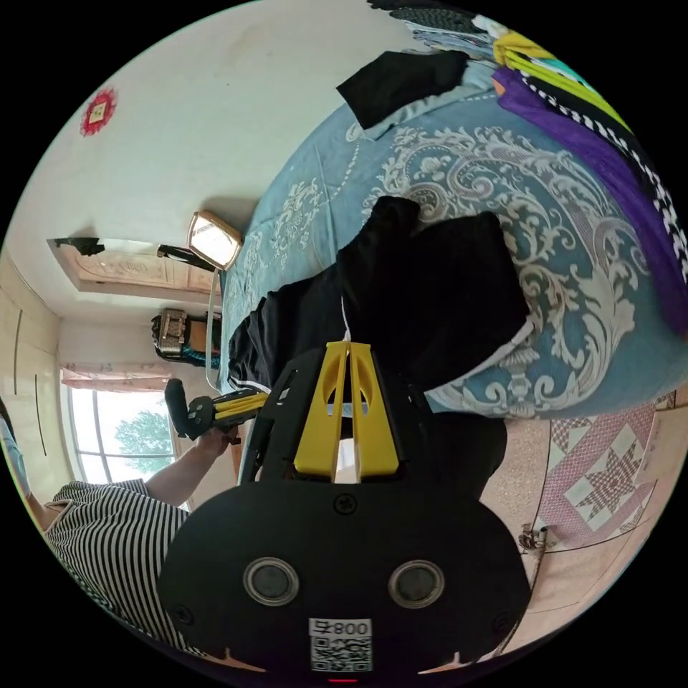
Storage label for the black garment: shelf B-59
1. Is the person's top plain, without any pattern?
No, the top is striped.
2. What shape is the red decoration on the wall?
It is roughly round with a jagged edge and a small square in the middle.
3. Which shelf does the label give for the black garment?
B-59
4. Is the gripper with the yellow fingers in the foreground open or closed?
Nearly closed
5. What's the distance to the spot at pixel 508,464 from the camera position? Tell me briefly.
Close to 58.3 centimetres.
